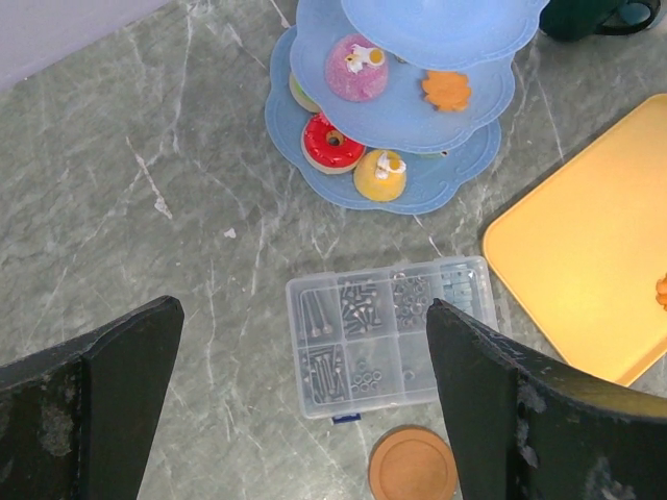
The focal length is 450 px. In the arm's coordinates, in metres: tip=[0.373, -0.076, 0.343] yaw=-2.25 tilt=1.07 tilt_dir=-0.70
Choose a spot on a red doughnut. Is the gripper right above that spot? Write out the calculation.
Red doughnut: at (331, 151)
Going straight down, the gripper lands at: (302, 324)
Offset right in the picture ≈ 0.027 m
Offset up in the picture ≈ 0.178 m
Picture right, in the arm's axes = (cos(yaw), sin(yaw)) = (cos(-2.25), sin(-2.25)) = (-0.628, -0.778)
Picture up, in the arm's axes = (-sin(yaw), cos(yaw)) = (0.778, -0.628)
Move = offset right × picture right + offset up × picture up = 0.027 × (-0.628, -0.778) + 0.178 × (0.778, -0.628) = (0.122, -0.133) m
Target = tip + move = (0.373, -0.076) + (0.122, -0.133) = (0.495, -0.209) m
Distance to move = √(0.122² + (-0.133)²) = 0.180 m
Lined up (within 0.02 m)? 0.180 ≥ 0.02, so no
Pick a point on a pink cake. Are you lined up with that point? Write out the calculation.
Pink cake: at (355, 70)
Going straight down, the gripper lands at: (302, 324)
Offset right in the picture ≈ 0.040 m
Offset up in the picture ≈ 0.203 m
Picture right, in the arm's axes = (cos(yaw), sin(yaw)) = (cos(-2.25), sin(-2.25)) = (-0.628, -0.778)
Picture up, in the arm's axes = (-sin(yaw), cos(yaw)) = (0.778, -0.628)
Move = offset right × picture right + offset up × picture up = 0.040 × (-0.628, -0.778) + 0.203 × (0.778, -0.628) = (0.133, -0.159) m
Target = tip + move = (0.373, -0.076) + (0.133, -0.159) = (0.506, -0.235) m
Distance to move = √(0.133² + (-0.159)²) = 0.207 m
Lined up (within 0.02 m)? 0.207 ≥ 0.02, so no
